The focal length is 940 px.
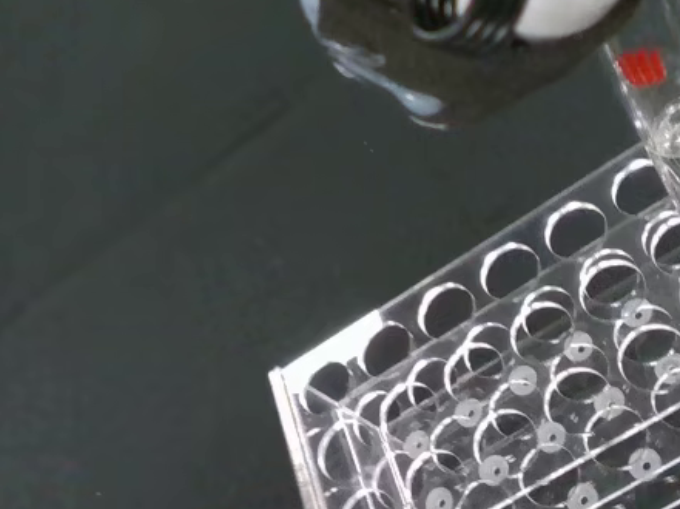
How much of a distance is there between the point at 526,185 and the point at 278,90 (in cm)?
16.9

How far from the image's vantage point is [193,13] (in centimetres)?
57.8

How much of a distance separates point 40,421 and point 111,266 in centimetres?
8.6

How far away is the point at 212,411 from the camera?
0.427 meters

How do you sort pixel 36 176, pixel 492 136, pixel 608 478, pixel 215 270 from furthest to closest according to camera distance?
pixel 36 176
pixel 215 270
pixel 492 136
pixel 608 478

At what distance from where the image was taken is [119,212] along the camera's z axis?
0.528m

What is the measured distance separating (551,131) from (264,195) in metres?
0.151

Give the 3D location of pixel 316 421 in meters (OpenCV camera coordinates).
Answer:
(-0.007, 0.054, 0.307)

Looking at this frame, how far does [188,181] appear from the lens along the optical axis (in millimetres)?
508

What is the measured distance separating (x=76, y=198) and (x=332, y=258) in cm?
19.8

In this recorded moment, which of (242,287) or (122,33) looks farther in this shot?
(122,33)

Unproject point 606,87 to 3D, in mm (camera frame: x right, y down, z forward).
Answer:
(112, -70, 390)

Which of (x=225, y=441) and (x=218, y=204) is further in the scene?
(x=218, y=204)

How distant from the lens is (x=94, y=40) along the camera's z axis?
2.043 feet

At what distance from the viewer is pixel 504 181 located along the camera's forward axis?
397 millimetres

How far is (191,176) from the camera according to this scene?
1.669 ft

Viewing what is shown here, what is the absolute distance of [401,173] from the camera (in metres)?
0.430
